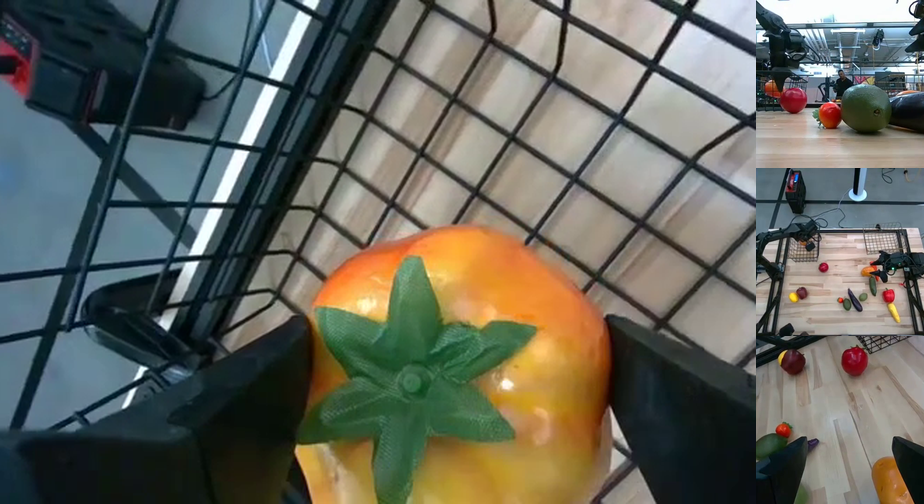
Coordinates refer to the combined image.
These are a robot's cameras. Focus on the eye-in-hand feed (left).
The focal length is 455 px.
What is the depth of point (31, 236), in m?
1.70
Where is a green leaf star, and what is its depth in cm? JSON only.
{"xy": [456, 350], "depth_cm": 8.7}
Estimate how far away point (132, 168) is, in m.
1.44
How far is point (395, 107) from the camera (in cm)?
19.0
